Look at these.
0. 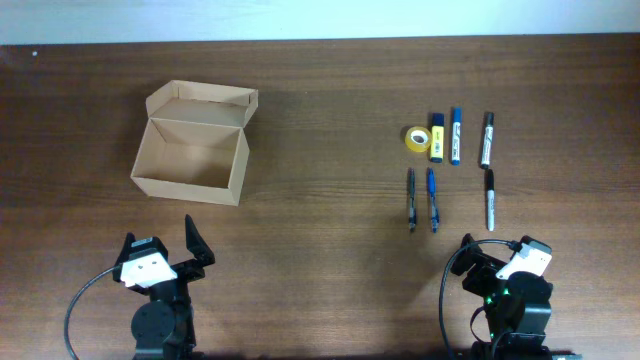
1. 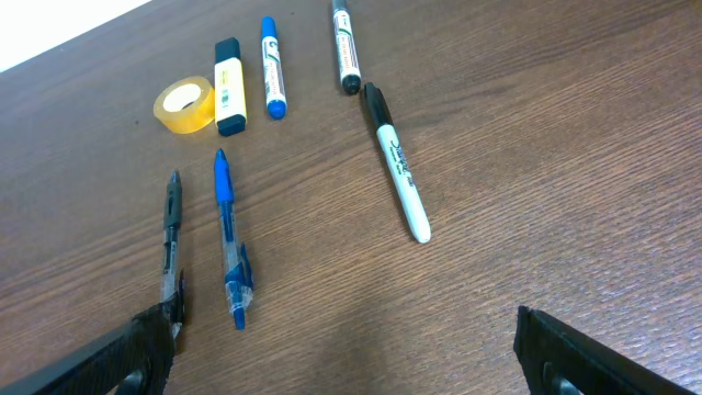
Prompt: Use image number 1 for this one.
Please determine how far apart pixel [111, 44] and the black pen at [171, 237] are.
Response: Straight line: 35.2 centimetres.

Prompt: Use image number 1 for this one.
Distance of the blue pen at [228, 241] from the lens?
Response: Its depth is about 23.1 centimetres.

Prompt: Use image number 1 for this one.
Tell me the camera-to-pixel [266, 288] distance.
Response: Approximately 21.5 centimetres.

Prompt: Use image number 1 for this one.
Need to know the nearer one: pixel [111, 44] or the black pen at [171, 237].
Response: I'd say the black pen at [171, 237].

